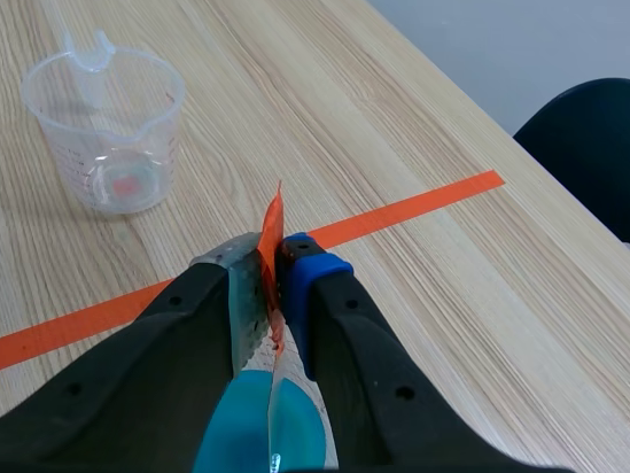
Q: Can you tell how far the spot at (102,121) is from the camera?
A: 37.3 centimetres
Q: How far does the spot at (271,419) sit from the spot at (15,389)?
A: 14.4 centimetres
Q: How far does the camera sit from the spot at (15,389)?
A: 24.8 centimetres
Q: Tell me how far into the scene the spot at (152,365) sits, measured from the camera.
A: 7.2 centimetres
